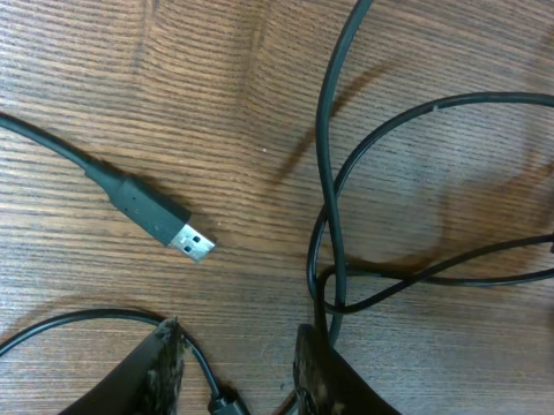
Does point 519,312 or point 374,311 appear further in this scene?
point 519,312

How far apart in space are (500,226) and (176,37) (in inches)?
6.73

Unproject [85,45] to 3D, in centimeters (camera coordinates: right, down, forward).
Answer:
(-6.0, -5.1, 11.2)

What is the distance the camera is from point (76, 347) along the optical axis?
0.460ft

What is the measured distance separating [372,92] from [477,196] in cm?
7.5

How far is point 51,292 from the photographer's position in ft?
0.43

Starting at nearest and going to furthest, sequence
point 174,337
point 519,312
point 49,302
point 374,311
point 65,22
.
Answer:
1. point 174,337
2. point 65,22
3. point 49,302
4. point 374,311
5. point 519,312

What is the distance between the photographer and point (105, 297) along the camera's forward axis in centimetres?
13.8

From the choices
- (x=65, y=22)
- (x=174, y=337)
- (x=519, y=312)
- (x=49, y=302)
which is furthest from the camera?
(x=519, y=312)

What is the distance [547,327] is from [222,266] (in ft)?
0.65

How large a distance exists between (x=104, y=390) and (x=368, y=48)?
5.39 inches

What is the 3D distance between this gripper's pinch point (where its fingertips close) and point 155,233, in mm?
51

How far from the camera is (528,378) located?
237 millimetres

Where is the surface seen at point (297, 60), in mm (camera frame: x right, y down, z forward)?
(7, -53, 135)

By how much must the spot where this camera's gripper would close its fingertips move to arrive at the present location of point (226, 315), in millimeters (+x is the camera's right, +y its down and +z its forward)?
(-12, 12, 63)

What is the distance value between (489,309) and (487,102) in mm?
110

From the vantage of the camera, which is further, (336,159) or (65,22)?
(336,159)

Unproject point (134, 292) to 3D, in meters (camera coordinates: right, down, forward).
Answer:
(-0.056, 0.033, 0.141)

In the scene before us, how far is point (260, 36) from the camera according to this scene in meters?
0.13

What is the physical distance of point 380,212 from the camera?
0.17 m

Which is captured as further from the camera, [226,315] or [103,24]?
[226,315]

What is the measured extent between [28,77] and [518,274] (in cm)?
23.7

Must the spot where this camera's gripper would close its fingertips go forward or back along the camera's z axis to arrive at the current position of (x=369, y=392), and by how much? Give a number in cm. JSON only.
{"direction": "back", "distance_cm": 3.2}

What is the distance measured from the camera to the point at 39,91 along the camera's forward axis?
11.1 cm

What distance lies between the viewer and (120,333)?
0.474 feet

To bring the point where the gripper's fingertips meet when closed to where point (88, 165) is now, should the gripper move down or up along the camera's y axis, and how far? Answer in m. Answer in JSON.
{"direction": "up", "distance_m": 0.048}

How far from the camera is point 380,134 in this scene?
0.15 meters
